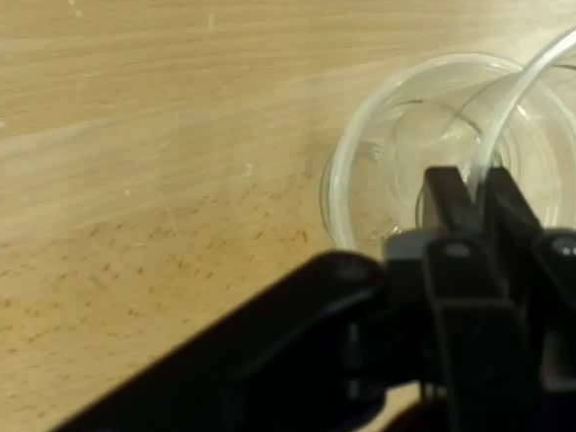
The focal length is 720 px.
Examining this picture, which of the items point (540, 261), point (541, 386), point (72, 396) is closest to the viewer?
point (541, 386)

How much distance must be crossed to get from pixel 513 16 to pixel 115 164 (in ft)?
0.661

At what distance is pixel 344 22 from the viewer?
0.330m

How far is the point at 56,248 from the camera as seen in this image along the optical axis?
308mm

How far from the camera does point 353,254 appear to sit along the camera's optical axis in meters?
0.121

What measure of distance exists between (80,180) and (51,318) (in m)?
0.057

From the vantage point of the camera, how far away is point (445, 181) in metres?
0.154

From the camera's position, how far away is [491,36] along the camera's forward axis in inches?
13.53

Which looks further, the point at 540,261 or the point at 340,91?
the point at 340,91

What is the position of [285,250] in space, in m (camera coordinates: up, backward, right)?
(-0.015, -0.325, -0.001)

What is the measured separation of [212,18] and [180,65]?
0.025 metres

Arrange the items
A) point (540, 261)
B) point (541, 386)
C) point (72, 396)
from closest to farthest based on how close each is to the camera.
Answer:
1. point (541, 386)
2. point (540, 261)
3. point (72, 396)

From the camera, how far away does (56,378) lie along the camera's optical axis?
1.012 feet

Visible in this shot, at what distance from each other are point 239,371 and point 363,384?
1.34 inches

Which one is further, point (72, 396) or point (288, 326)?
point (72, 396)

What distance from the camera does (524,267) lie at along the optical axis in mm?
130

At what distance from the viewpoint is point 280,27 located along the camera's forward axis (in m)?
0.325

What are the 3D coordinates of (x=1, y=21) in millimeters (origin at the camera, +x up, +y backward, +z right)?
(79, -304, -114)

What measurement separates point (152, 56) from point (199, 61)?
20 mm

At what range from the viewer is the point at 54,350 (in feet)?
1.011

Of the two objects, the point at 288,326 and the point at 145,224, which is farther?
the point at 145,224

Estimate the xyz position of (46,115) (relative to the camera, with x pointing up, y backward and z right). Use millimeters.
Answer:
(41, -307, -97)

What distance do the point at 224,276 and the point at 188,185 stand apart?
0.042m
